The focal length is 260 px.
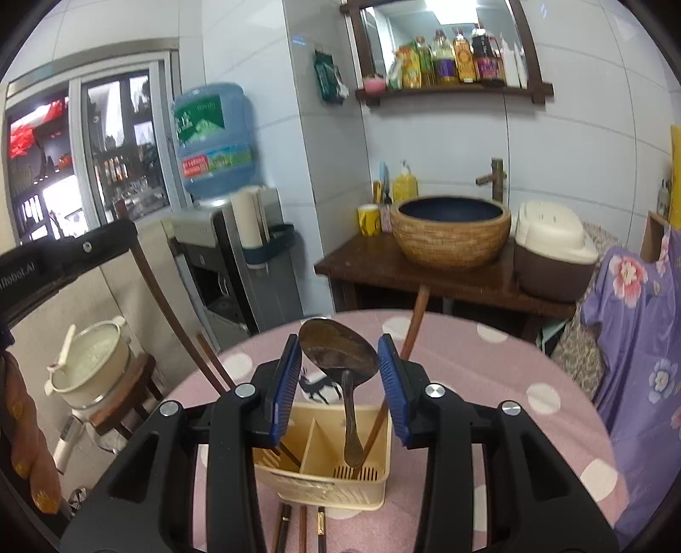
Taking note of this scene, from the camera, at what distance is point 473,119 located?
2.423 feet

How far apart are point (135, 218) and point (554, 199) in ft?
5.278

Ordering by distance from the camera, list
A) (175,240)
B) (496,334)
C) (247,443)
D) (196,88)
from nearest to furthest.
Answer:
1. (247,443)
2. (496,334)
3. (196,88)
4. (175,240)

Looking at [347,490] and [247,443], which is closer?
[247,443]

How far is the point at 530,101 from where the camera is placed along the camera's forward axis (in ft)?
1.887

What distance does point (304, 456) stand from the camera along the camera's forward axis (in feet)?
0.606

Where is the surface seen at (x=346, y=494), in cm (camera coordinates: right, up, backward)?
(0.7, -19.8, -17.3)

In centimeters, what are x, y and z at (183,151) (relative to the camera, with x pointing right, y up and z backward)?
(-50.1, 39.9, -66.4)

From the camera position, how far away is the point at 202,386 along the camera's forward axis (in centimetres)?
42.4

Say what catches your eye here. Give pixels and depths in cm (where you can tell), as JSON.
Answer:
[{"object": "pink dotted cloth", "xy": [511, 374], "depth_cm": 34.5}, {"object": "dark spoon", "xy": [351, 417]}, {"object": "rice cooker", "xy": [553, 243], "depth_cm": 40.5}, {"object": "water dispenser", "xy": [221, 238]}, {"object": "woven basin", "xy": [451, 230], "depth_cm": 58.8}]

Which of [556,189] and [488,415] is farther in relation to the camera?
[556,189]

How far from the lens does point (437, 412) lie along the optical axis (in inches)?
2.64

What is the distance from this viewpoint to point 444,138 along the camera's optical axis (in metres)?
0.837

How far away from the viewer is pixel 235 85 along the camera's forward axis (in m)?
0.636

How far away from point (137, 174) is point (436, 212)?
117.4cm

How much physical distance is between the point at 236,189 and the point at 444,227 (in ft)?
2.137

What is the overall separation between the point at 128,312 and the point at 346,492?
96.8 centimetres

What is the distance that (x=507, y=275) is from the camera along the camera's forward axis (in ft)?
1.986
